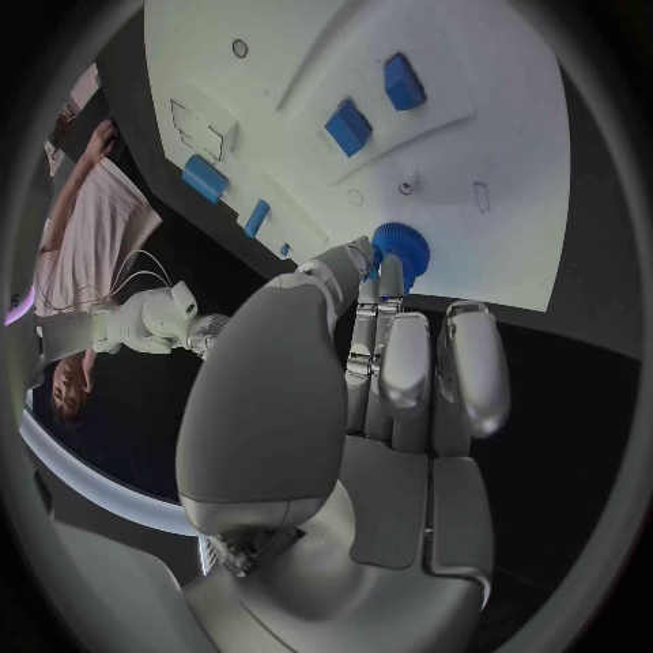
**Question:** So which is further, the point at [290, 124] or the point at [313, 176]?
**Answer:** The more distant is the point at [313, 176].

**Question:** So how far away from us is the point at [357, 181] in this picture? Measure in millimetres.
**Answer:** 131 mm or so.

**Question:** With the point at [472, 214] as zero, what's the depth of the point at [450, 255]? Measure in millimetres.
**Answer:** by 43 mm

**Question:** Say the depth of the point at [308, 199]. Measure in millimetres.
**Answer:** I'd say 177 mm.

**Question:** What's the 3D distance the point at [290, 124] to the point at [357, 181]? Measure in millimetres.
**Answer:** They're about 64 mm apart.

